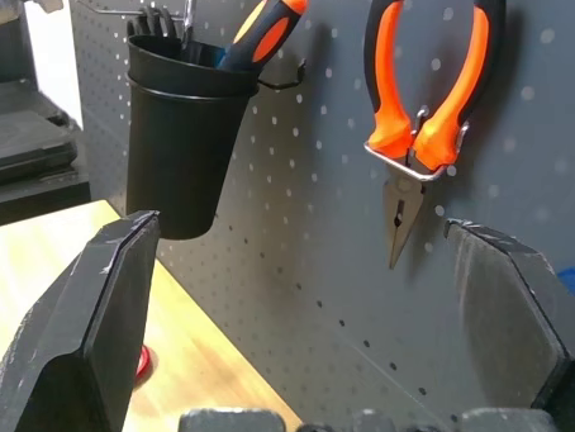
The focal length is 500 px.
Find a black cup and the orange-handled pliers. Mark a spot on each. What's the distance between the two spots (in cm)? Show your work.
Black cup: at (188, 107), depth ≈ 28.9 cm
Orange-handled pliers: at (429, 145), depth ≈ 23.9 cm
Offset across the image ≈ 12.6 cm
Depth offset = 28.9 - 23.9 = 5.0 cm
Total distance = √(offset across the image² + depth offset²) = √(12.6² + 5.0²) = 13.6 cm
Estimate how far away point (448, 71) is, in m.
0.249
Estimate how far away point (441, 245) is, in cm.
27.6
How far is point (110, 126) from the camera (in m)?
0.644
